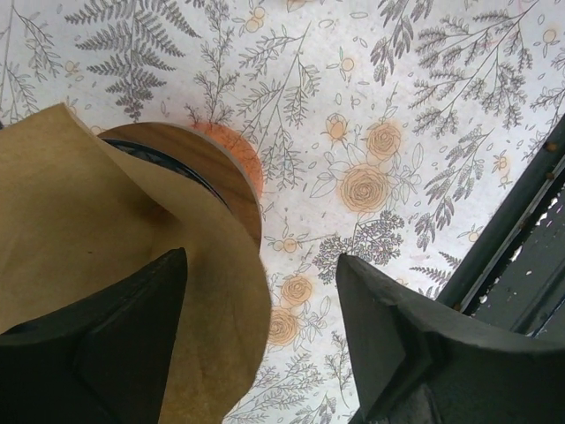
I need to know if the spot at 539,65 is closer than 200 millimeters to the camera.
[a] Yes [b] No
b
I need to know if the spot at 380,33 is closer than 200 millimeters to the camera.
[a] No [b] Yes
a
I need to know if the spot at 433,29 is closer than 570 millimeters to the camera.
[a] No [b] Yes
b
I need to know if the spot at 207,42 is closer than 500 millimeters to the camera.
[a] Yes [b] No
a
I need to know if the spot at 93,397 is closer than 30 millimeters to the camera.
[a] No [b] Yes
a
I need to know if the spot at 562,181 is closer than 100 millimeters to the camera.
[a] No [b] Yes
a
